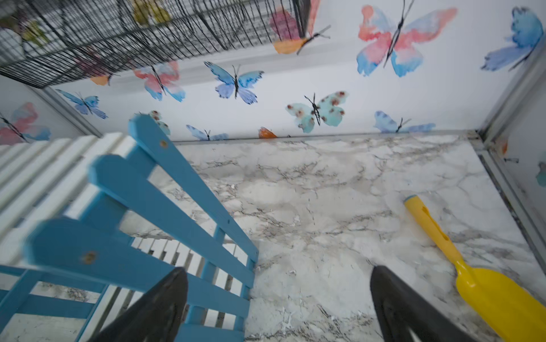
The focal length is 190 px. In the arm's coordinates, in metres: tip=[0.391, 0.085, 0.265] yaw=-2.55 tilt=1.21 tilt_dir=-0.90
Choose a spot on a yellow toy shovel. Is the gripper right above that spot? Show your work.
Yellow toy shovel: pixel (473, 281)
Spot straight below the gripper: (309, 331)
Offset right in the picture ≈ 0.228 m
Offset up in the picture ≈ 0.048 m
Picture right, in the arm's axes = (cos(yaw), sin(yaw)) = (cos(-2.55), sin(-2.55)) = (-0.830, -0.558)
Picture up, in the arm's axes = (-sin(yaw), cos(yaw)) = (0.558, -0.830)
Move = offset right × picture right + offset up × picture up = 0.228 × (-0.830, -0.558) + 0.048 × (0.558, -0.830) = (-0.162, -0.167) m
Goal = tip + move = (0.391, 0.085) + (-0.162, -0.167) = (0.229, -0.082) m
Distance to move = √((-0.162)² + (-0.167)²) = 0.233 m
Lined up (within 0.02 m)? 0.233 ≥ 0.02, so no
